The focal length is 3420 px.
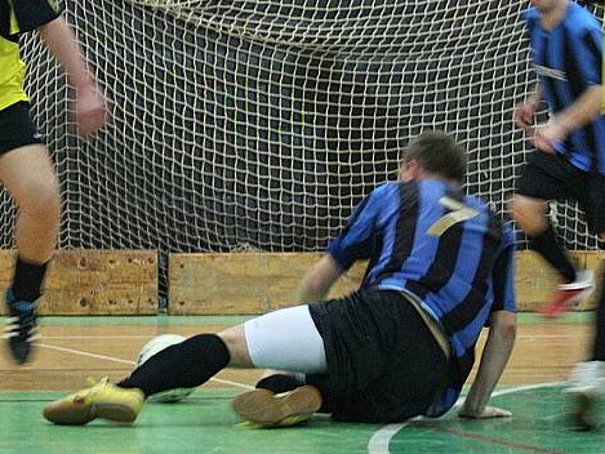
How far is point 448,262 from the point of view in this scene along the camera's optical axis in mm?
8775

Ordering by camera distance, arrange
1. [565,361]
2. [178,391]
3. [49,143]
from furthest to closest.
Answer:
[49,143] → [565,361] → [178,391]

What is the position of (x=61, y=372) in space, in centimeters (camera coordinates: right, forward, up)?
(-86, 1219, -52)

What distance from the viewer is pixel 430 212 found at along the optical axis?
8.85 meters

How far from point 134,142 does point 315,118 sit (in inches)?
50.7

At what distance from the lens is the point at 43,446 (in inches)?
313

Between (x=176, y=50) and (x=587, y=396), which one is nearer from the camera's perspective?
(x=587, y=396)

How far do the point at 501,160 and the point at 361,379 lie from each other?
1362 centimetres

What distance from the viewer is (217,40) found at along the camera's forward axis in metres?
21.7

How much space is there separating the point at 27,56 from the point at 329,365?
12432mm

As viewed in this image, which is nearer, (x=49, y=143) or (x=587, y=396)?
(x=587, y=396)

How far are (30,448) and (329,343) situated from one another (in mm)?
933

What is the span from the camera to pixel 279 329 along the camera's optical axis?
852 cm

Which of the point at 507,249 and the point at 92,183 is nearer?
the point at 507,249

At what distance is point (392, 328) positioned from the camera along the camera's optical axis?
338 inches

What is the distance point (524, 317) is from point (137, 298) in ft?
7.86

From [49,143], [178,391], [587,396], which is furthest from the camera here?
[49,143]

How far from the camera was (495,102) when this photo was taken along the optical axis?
72.7ft

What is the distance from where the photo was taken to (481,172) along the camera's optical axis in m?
22.1

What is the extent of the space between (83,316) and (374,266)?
36.2 ft

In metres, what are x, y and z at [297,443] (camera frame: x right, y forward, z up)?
(-0.01, 8.08, -0.51)

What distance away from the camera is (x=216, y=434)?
8461 millimetres

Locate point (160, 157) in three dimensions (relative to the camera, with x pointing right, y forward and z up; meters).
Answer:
(-0.89, 21.43, 0.43)
